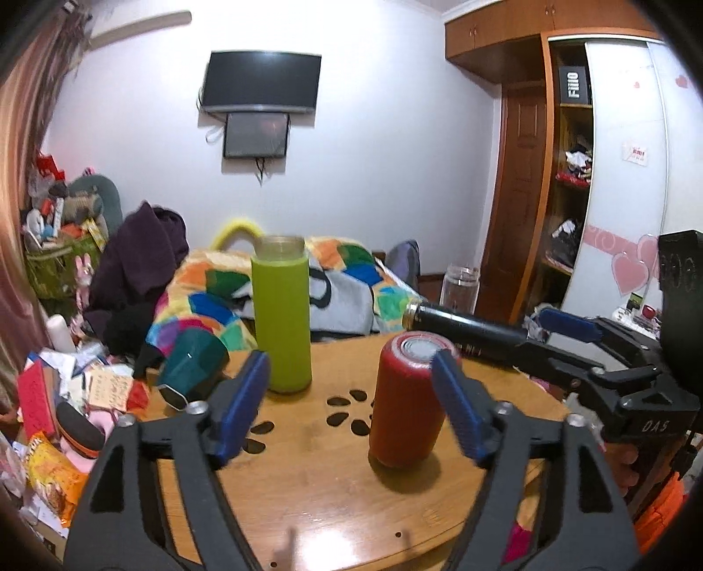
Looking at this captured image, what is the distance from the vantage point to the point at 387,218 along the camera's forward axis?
2041 millimetres

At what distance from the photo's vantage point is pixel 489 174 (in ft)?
7.39

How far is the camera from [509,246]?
2.20 meters

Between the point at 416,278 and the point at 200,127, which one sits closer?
the point at 200,127

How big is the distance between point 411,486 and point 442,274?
8.040ft

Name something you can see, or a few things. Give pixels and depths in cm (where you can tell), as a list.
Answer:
- round wooden table (317, 483): 19.0 cm
- red cup (406, 402): 16.9 cm
- teal cup (190, 369): 24.8 cm
- glass jar (459, 288)
- tall green bottle (281, 316): 27.4 cm

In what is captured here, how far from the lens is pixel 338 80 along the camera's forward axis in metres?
1.48

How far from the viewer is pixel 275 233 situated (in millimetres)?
1778

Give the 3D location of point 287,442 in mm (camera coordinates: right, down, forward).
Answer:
(-65, 161, 233)

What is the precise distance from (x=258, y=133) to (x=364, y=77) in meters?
0.87

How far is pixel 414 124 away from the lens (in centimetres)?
180.4

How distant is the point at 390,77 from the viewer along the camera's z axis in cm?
157.9

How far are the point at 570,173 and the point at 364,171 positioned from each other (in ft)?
4.74

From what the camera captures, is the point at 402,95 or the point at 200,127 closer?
the point at 200,127

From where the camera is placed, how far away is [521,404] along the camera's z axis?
0.937ft

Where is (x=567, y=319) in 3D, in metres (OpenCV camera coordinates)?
(0.173, 0.029, 0.165)

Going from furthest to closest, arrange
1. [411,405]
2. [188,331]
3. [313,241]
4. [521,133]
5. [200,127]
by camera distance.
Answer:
1. [521,133]
2. [200,127]
3. [313,241]
4. [188,331]
5. [411,405]

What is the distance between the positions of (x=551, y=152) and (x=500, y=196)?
1.17 meters
